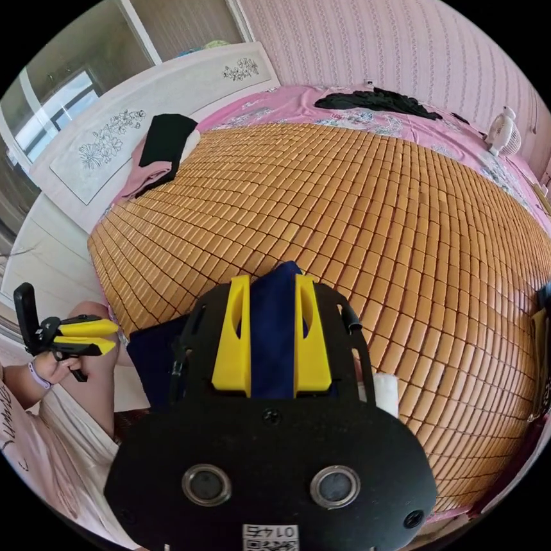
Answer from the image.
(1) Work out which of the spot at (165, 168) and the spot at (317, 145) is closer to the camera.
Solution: the spot at (317, 145)
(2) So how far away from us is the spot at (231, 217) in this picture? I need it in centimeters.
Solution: 39.8 centimetres
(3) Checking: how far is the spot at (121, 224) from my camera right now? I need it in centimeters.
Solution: 56.4 centimetres
